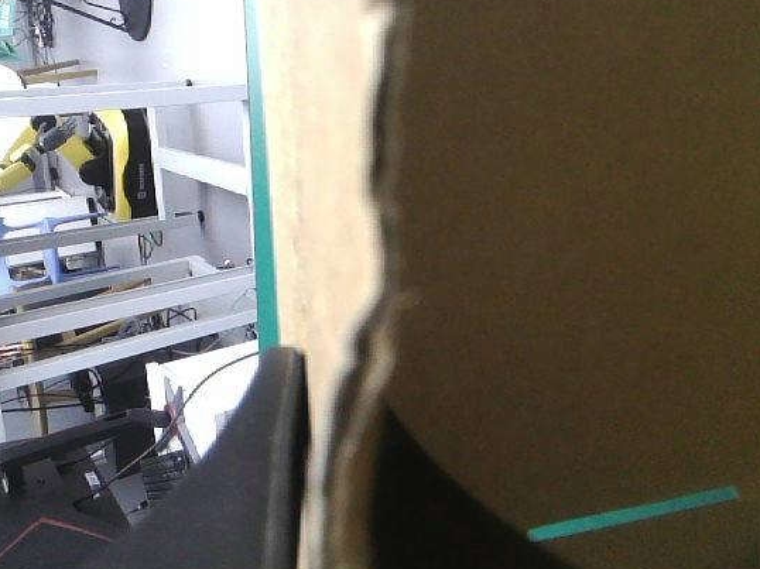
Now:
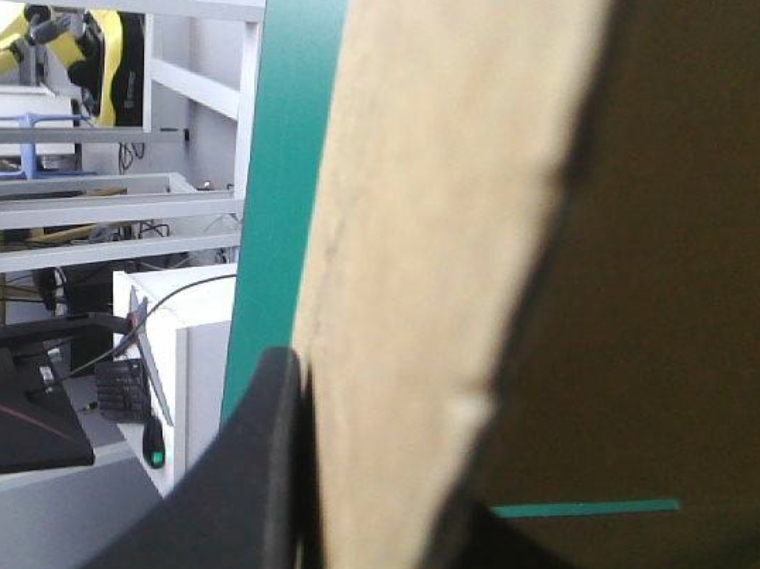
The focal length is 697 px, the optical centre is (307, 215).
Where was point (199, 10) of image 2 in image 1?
[197, 96]
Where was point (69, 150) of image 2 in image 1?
[91, 248]
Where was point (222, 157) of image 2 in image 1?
[238, 233]
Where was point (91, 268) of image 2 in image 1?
[124, 364]
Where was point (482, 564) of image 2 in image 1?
on the gripper
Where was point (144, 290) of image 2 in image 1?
[178, 378]
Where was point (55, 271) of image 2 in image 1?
[90, 372]
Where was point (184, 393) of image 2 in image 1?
hidden
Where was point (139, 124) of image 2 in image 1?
[154, 213]
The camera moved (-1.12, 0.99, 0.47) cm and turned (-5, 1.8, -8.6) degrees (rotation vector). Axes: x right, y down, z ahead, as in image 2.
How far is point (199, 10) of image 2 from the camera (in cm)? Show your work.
Match in image 1: (197, 96)
Lens distortion: small
Corrected for the turn = (197, 96) rotated by (5, -1.8, 8.6) degrees = (196, 14)
Disparity in y = 14 - 10 = 4 px, too small to triangulate
Estimated depth ≈ 208.2 cm
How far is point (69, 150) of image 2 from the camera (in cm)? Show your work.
Match in image 1: (91, 248)
Lens distortion: small
Corrected for the turn = (91, 248) rotated by (5, -1.8, 8.6) degrees = (68, 153)
Disparity in y = 153 - 150 = 3 px, too small to triangulate
Estimated depth ≈ 369.1 cm
